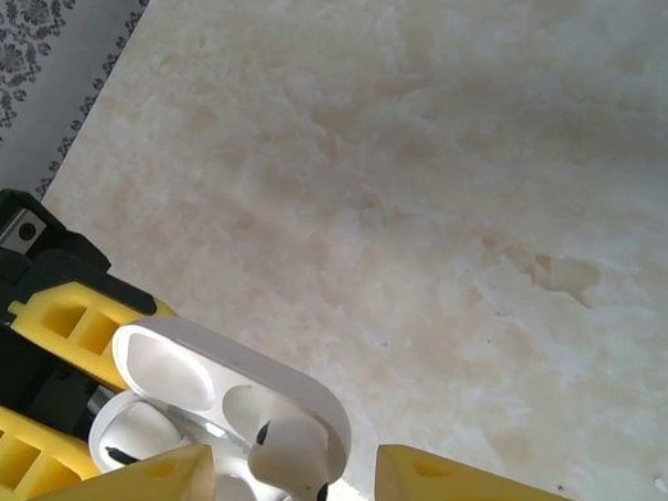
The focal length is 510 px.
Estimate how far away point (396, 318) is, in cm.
36.8
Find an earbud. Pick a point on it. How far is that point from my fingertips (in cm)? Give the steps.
Where the fingertips would meet: at (295, 468), depth ≈ 9.3 cm
Earbud: at (287, 458), depth ≈ 9.9 cm
Forward = object depth - fingertip depth = 9.9 - 9.3 = 0.6 cm
Right of the fingertips ≈ -0.2 cm
Down from the fingertips ≈ 0.0 cm
Straight-line distance = sqrt(forward^2 + right^2 + down^2) = sqrt(0.6^2 + (-0.2)^2 + 0.0^2) = 0.6 cm
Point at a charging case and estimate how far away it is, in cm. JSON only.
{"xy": [216, 389], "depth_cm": 10.8}
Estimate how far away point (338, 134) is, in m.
0.42
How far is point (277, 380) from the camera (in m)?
0.11
